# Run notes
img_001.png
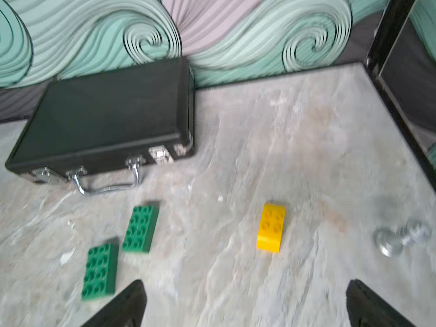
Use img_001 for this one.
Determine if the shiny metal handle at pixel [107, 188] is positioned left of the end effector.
Yes.
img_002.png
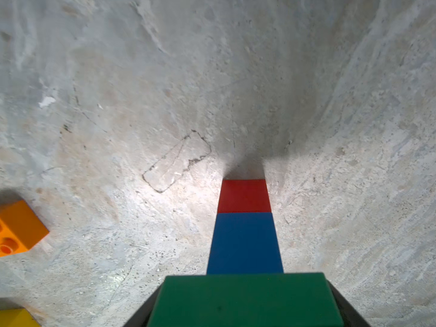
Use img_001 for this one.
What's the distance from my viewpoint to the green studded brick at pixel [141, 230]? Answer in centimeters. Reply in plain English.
The camera is 29.6cm from the green studded brick at pixel [141, 230].
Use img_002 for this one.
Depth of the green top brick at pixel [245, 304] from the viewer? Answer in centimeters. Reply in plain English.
That's 6.8cm.
